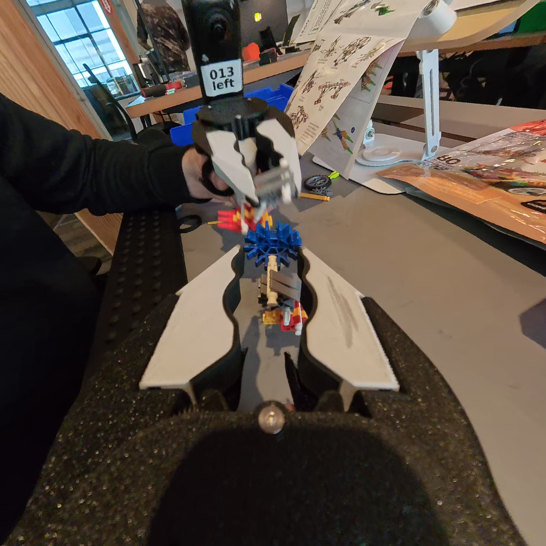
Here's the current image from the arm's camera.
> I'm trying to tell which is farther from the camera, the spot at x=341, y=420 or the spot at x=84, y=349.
The spot at x=84, y=349
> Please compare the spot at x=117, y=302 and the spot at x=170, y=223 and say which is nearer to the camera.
The spot at x=117, y=302
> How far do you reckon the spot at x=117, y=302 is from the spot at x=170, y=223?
15.9 cm
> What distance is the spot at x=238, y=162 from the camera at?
18.5 cm
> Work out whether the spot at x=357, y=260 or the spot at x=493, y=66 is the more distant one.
The spot at x=493, y=66
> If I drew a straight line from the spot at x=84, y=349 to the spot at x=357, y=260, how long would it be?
30.3 cm
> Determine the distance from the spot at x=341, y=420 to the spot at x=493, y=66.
230.1 cm
